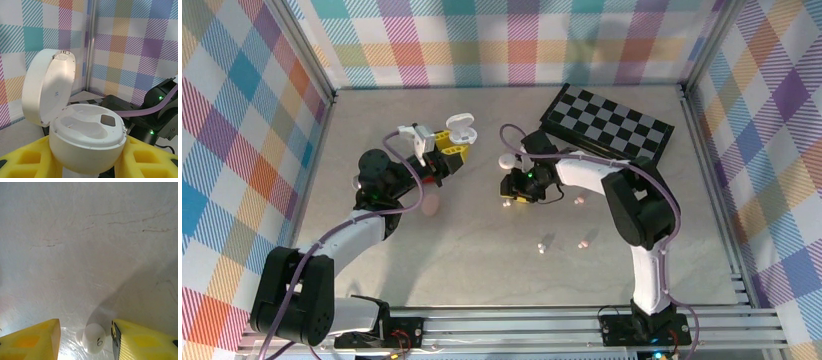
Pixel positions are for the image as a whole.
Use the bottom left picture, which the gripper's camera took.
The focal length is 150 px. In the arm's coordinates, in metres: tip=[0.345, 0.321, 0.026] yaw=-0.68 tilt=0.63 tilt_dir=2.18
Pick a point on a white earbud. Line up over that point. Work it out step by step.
White earbud: at (94, 339)
Where the gripper would land: (96, 316)
Offset right in the image ≈ 0.005 m
Offset up in the image ≈ -0.010 m
Image right, in the arm's axes = (cos(yaw), sin(yaw)) = (cos(-0.68), sin(-0.68)) = (0.778, -0.629)
Image up, in the arm's axes = (-sin(yaw), cos(yaw)) = (0.629, 0.778)
Move = offset right · image right + offset up · image up = 0.005 · (0.778, -0.629) + (-0.010) · (0.629, 0.778) = (-0.002, -0.011) m
New position = tip + move = (0.345, 0.321) + (-0.002, -0.011) = (0.343, 0.310) m
Distance to move = √((-0.002)² + (-0.011)²) = 0.011 m
Lined up to begin with (within 0.02 m)? 0.011 < 0.02, so yes
